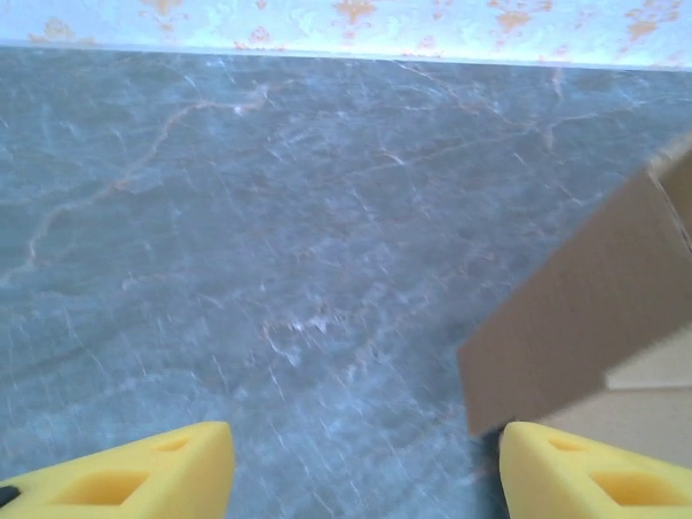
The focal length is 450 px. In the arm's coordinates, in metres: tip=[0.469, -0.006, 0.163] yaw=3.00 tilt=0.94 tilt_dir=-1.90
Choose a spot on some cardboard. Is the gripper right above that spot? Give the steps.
Cardboard: pixel (610, 348)
Spot straight below the gripper: (296, 478)
Gap right in the image ≈ 0.098 m
Gap up in the image ≈ 0.037 m
Image right, in the arm's axes = (cos(yaw), sin(yaw)) = (cos(3.00), sin(3.00)) = (-0.990, 0.141)
Image up, in the arm's axes = (-sin(yaw), cos(yaw)) = (-0.141, -0.990)
Move = gap right · image right + gap up · image up = 0.098 · (-0.990, 0.141) + 0.037 · (-0.141, -0.990) = (-0.102, -0.023) m
New position = tip + move = (0.469, -0.006) + (-0.102, -0.023) = (0.367, -0.029) m
Length of the move = √((-0.102)² + (-0.023)²) = 0.105 m
Lined up (within 0.02 m)? 0.105 ≥ 0.02, so no
